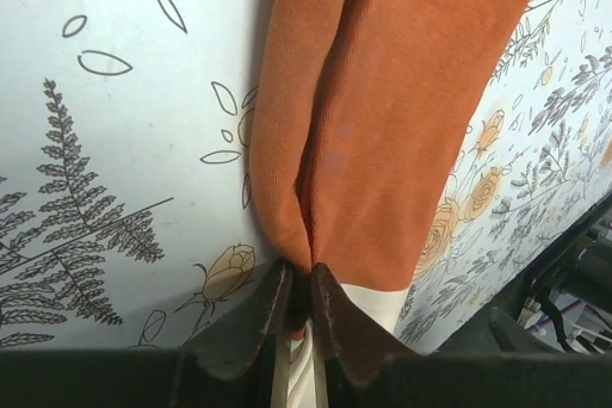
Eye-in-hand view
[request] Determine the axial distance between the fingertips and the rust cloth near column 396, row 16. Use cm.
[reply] ~3.6 centimetres
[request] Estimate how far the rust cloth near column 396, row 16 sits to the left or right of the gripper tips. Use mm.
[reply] right by 26 millimetres
